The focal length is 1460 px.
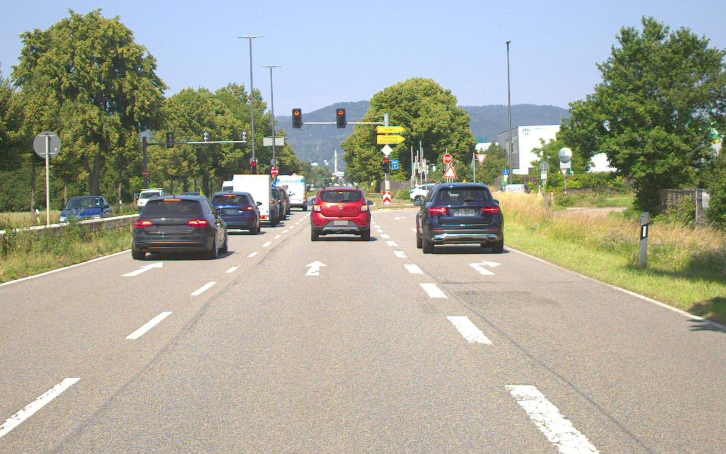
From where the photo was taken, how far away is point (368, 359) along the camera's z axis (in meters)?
12.9

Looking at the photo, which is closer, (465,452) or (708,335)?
(465,452)

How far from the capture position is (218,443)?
8.64 m

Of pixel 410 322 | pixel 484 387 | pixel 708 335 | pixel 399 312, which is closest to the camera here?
pixel 484 387

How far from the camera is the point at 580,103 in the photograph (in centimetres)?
6566

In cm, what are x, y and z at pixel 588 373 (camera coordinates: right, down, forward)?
(185, 119, 1195)

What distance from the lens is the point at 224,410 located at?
9952mm

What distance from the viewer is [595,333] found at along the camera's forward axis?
15259 millimetres

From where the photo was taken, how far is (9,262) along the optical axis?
81.8ft

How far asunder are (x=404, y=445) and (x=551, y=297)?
11.5 meters

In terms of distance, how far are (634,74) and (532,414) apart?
5731cm

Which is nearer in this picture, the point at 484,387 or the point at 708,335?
the point at 484,387

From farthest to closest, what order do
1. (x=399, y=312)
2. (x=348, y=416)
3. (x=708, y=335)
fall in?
(x=399, y=312) > (x=708, y=335) > (x=348, y=416)

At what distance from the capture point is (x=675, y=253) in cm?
2893

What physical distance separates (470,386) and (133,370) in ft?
9.38

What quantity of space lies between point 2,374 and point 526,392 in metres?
4.26

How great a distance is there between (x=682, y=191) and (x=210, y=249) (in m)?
37.4

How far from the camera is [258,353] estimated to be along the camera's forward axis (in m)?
13.3

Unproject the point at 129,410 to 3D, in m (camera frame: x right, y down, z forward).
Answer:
(-1.57, 1.23, 9.81)

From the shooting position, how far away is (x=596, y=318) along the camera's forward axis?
1698 cm

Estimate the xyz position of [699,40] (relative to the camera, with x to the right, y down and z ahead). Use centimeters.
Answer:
(1518, -834, 6551)

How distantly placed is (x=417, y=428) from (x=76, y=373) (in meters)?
3.75

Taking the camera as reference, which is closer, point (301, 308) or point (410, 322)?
point (410, 322)
